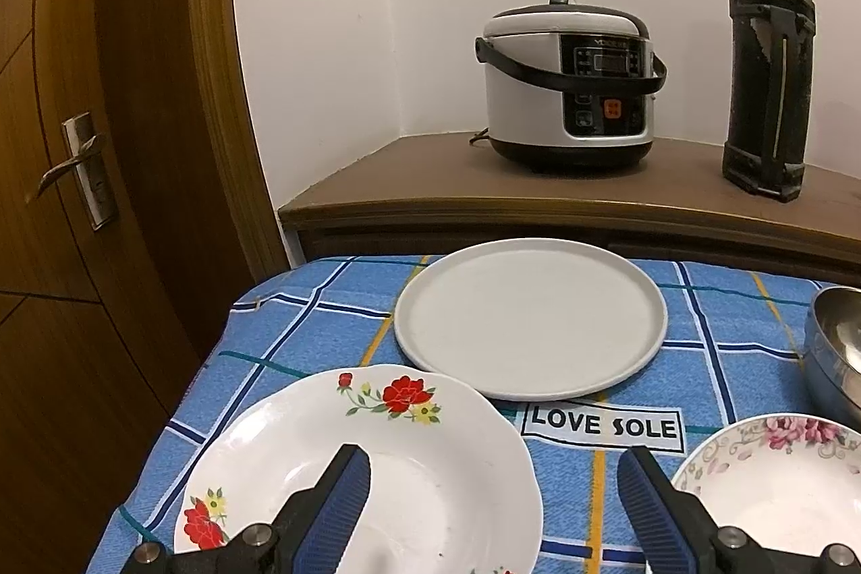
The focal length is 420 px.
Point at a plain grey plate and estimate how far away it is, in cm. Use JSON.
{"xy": [532, 326], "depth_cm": 29.4}
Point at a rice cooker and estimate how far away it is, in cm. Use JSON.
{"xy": [569, 87], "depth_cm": 36.1}
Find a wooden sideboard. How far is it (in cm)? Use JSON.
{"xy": [623, 195], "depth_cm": 38.4}
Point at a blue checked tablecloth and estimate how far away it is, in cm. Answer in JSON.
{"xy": [596, 485], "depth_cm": 19.3}
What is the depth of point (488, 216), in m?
0.399
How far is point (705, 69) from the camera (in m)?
0.547
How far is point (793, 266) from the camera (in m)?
0.355
